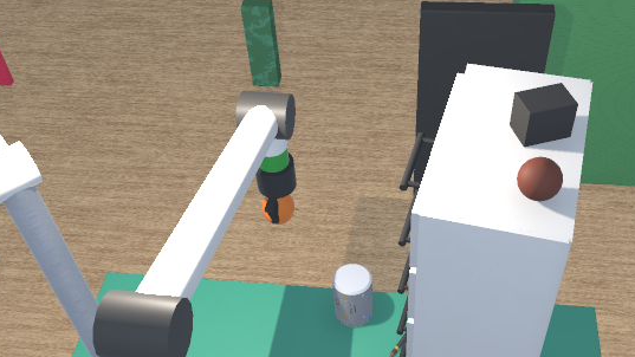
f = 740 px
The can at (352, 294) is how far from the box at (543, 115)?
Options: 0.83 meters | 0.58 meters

0.58 meters

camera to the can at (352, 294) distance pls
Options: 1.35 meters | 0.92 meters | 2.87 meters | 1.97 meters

1.35 meters

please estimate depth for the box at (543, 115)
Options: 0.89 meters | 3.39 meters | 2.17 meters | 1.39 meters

0.89 meters

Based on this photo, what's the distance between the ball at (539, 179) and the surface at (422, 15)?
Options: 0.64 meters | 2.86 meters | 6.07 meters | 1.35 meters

1.35 meters

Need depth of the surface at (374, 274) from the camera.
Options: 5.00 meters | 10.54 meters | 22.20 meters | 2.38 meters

2.38 meters

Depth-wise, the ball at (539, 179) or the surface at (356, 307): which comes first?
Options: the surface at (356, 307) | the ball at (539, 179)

the ball at (539, 179)

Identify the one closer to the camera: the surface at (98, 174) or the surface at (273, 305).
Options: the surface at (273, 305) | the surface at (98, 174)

the surface at (273, 305)

